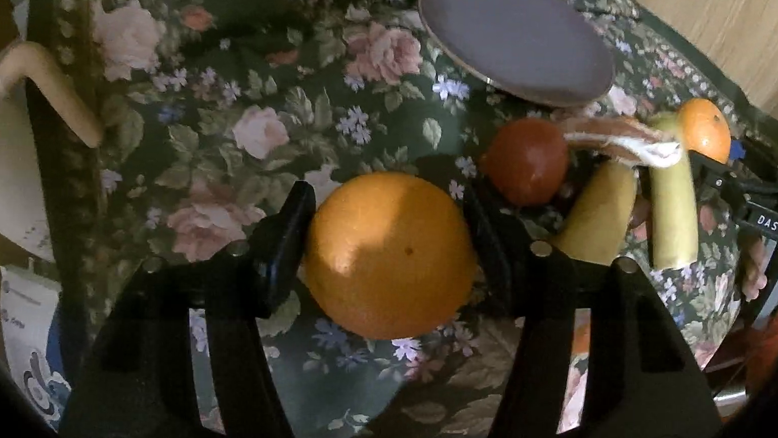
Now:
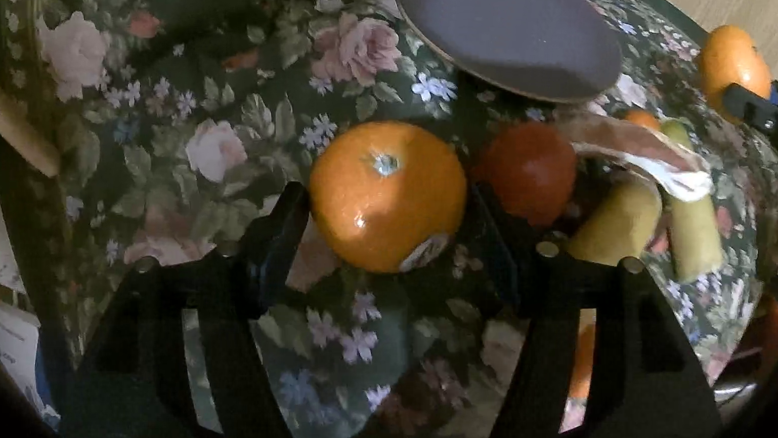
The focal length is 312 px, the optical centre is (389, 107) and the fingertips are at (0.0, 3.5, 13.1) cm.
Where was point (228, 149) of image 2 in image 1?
[272, 131]
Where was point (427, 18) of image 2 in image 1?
[446, 30]
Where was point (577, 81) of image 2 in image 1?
[574, 88]
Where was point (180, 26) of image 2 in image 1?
[229, 23]
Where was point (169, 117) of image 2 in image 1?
[214, 102]
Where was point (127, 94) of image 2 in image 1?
[173, 79]
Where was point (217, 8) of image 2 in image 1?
[264, 10]
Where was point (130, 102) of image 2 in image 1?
[176, 87]
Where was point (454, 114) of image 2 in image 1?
[467, 111]
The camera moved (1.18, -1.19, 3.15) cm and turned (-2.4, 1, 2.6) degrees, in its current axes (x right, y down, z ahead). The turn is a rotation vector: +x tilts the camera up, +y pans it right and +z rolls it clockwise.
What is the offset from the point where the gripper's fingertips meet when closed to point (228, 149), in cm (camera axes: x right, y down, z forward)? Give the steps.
In image 1: (272, 131)
Lens distortion: too large to triangulate
Depth by eye ≈ 15.1 cm
Right of the camera ≈ -8.7 cm
Down from the camera ≈ 2.2 cm
From the fingertips = (right, down, depth) - fingertips = (-8.7, 2.2, 15.1) - (0.0, 3.5, 13.1) = (-8.7, -1.3, 2.0) cm
Between the fingers? no
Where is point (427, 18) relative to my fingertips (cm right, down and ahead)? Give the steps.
In image 1: (446, 30)
Lens distortion: small
Corrected for the turn = (446, 30) rotated by (2.4, -1, -2.6) degrees = (437, 14)
Disparity in x = 437 - 427 = 10 px
Pixels from centre = 437 - 389 = 48 px
Depth = (focal length × move right - pixels from centre × move ahead) / disparity = (312 × 1.18 - 48 × 3.15) / 10 = (368.16 - 151.2) / 10 = 216.96 / 10 = 21.7 cm
Right of the camera ≈ 2.7 cm
Down from the camera ≈ -6.4 cm
From the fingertips = (right, down, depth) - fingertips = (2.7, -6.4, 21.7) - (0.0, 3.5, 13.1) = (2.7, -9.9, 8.6) cm
Between the fingers? no
